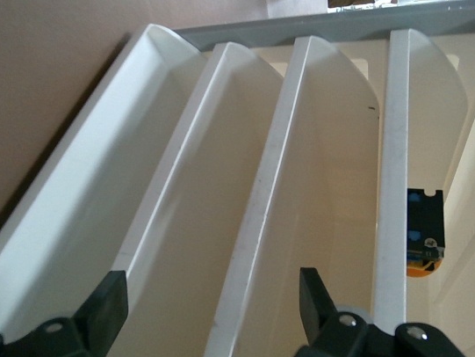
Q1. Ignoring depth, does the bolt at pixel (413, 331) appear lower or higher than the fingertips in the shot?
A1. lower

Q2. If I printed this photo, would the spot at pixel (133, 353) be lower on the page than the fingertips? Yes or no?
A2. yes

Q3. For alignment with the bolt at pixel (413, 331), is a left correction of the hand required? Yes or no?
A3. no

